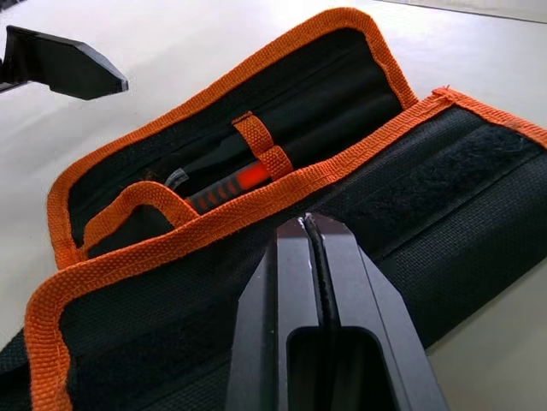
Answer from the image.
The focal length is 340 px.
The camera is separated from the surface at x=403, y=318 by 6.2 cm.
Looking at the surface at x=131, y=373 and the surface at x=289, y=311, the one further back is the surface at x=131, y=373.
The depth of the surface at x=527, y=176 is 10.7 cm.
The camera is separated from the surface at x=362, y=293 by 6.4 cm.
